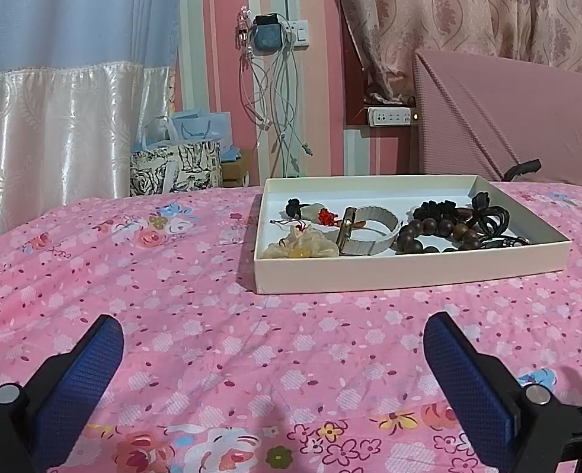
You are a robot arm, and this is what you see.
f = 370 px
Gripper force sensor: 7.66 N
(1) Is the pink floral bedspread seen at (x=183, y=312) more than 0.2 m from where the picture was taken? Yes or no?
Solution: Yes.
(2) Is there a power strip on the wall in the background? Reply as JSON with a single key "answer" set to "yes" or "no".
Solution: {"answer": "yes"}
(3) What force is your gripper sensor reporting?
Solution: My gripper force sensor is reporting 7.66 N.
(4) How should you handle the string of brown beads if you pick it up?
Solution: I should grip it gently by a bead or two and lift slowly so that the string doesn't snag or snap.
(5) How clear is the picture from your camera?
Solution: The picture is fairly well lit and mostly clear, though fine details of the small items look a little soft and grainy.
